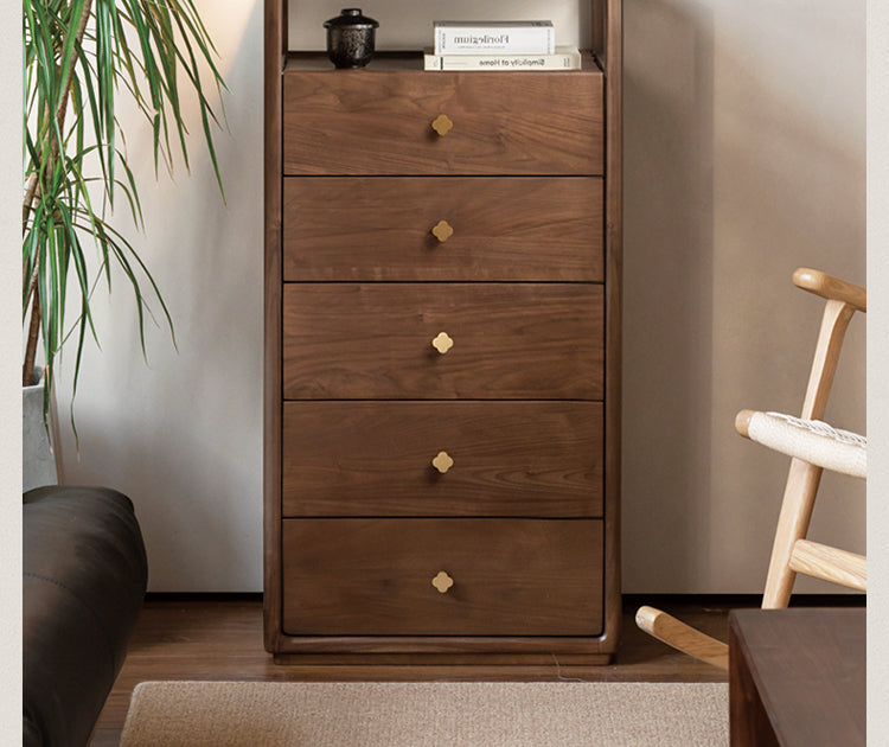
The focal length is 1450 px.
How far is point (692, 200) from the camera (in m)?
2.792
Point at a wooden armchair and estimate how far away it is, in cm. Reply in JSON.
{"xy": [803, 478], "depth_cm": 233.6}
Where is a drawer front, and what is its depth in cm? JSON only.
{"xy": [432, 480], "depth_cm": 251.3}
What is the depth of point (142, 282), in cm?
280.7
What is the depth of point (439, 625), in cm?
254.0
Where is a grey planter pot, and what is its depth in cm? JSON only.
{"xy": [36, 442], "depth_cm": 244.9}
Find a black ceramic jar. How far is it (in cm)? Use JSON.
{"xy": [350, 38], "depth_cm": 249.0}
